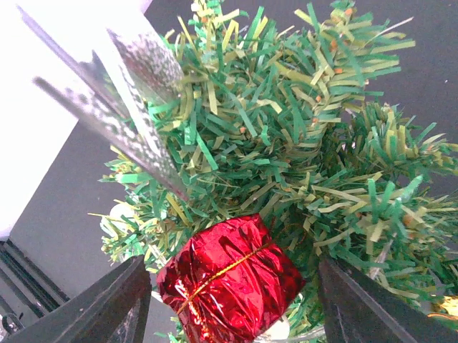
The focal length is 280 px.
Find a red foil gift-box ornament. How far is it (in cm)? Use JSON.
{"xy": [231, 282], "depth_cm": 8.2}
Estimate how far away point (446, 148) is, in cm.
11.2
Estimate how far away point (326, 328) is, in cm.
8.8
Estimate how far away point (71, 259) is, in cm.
45.7
